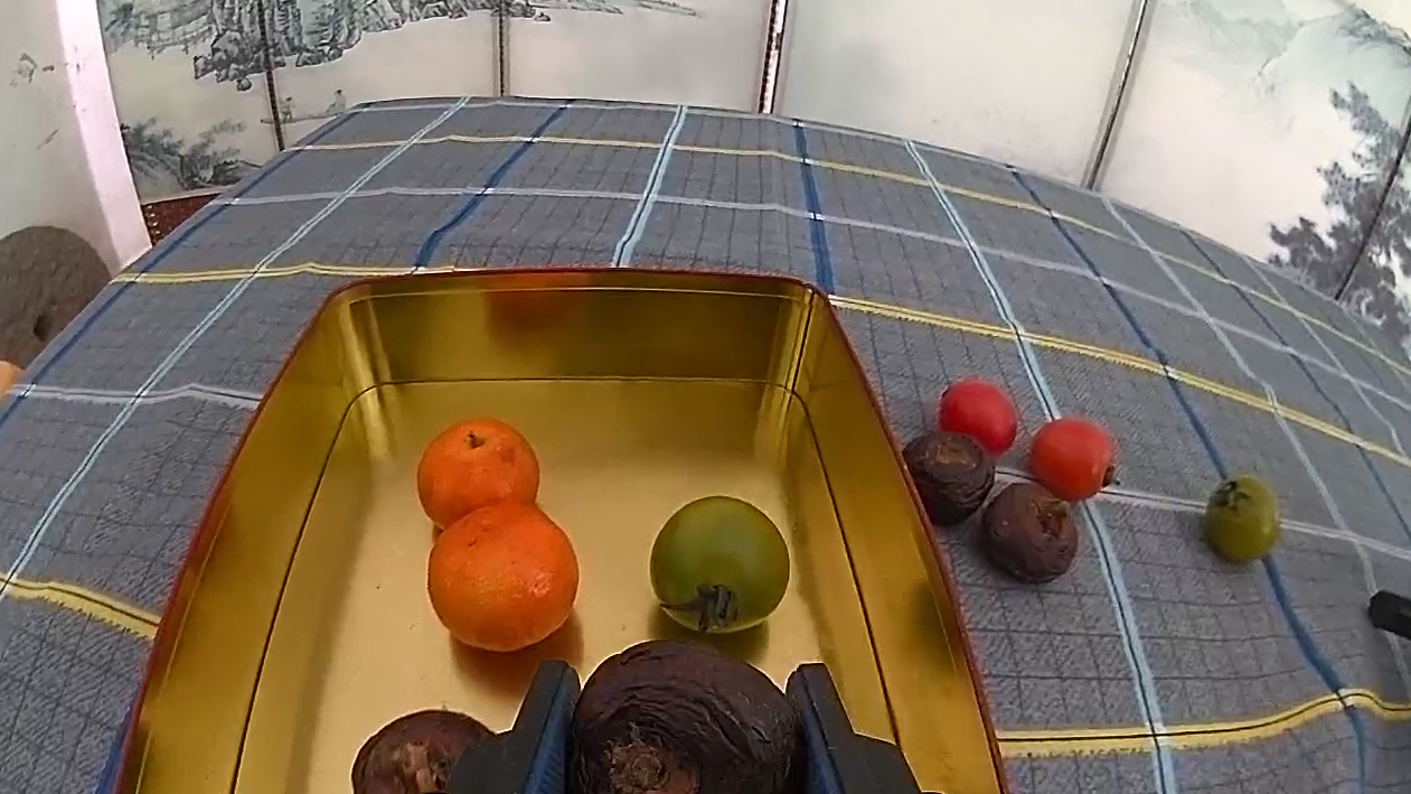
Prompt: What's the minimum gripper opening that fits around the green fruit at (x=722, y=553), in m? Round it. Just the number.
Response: 0.04

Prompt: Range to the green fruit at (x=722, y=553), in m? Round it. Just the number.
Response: 0.17

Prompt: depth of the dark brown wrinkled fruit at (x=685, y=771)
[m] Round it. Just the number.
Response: 0.10

